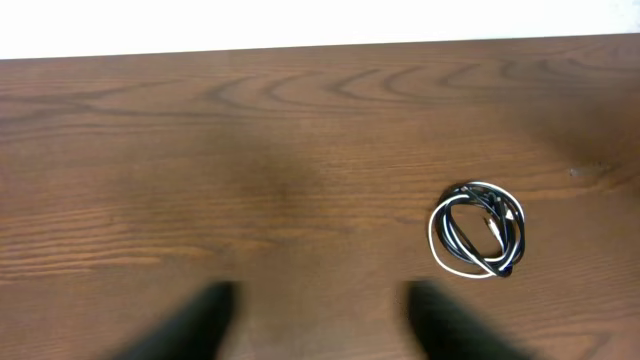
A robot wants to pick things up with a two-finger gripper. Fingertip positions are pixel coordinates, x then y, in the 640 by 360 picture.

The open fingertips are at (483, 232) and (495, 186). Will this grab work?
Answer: Yes

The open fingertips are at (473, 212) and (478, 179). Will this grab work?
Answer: Yes

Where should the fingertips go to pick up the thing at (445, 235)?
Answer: [[492, 242], [518, 277]]

